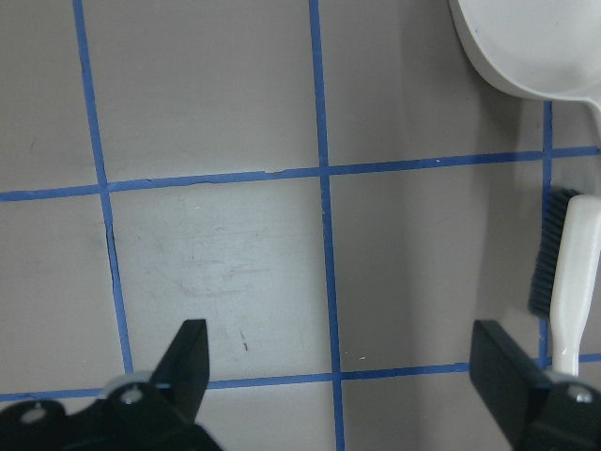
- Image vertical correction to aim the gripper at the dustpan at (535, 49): up
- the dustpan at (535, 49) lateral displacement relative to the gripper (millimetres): 213 right
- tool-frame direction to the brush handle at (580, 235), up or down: down
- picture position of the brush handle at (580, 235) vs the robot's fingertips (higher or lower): higher
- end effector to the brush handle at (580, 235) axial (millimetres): 271
